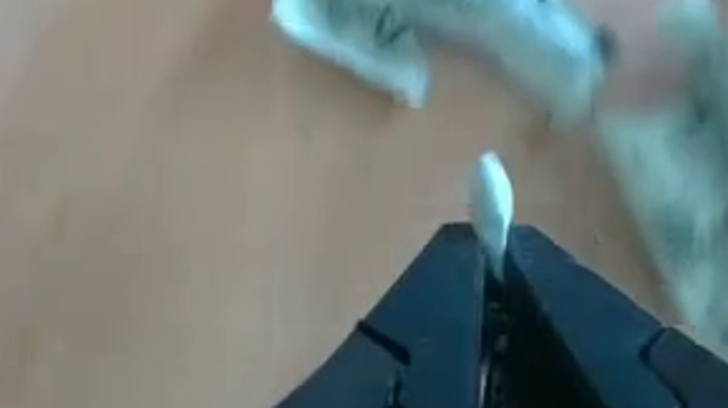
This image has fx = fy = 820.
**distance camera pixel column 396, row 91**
about 15.1 cm

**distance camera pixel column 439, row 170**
about 15.5 cm

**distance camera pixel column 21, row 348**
about 14.6 cm

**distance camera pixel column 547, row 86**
about 15.3 cm

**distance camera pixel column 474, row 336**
about 7.6 cm

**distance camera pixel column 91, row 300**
about 14.8 cm

